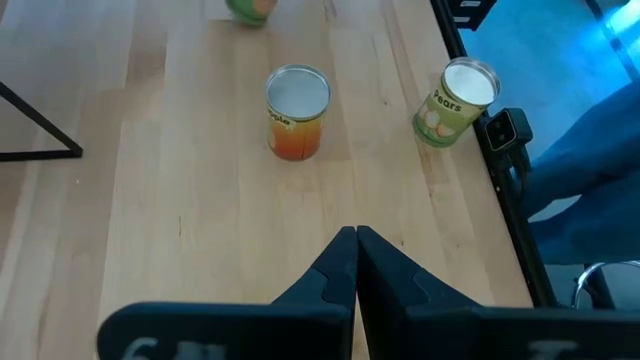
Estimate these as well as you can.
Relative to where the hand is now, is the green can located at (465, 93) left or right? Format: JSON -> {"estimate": "right"}
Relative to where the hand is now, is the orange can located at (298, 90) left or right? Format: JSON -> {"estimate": "left"}
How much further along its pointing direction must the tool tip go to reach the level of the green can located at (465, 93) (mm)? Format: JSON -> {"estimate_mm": 274}
